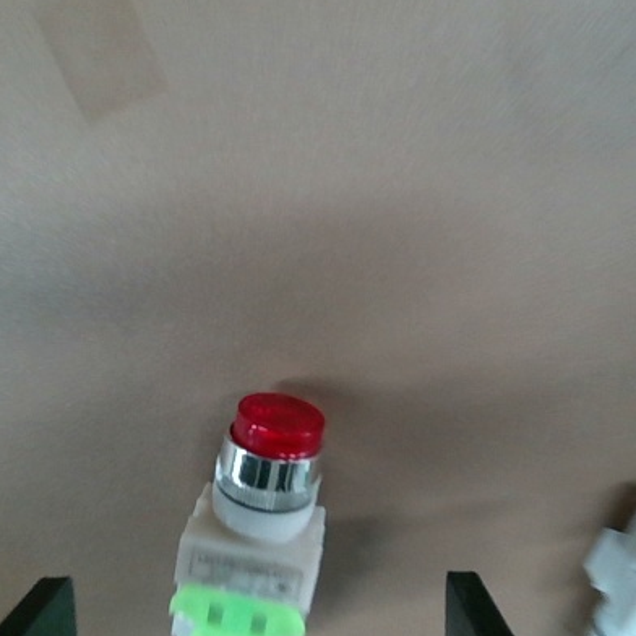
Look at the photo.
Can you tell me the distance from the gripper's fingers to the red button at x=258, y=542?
12 millimeters
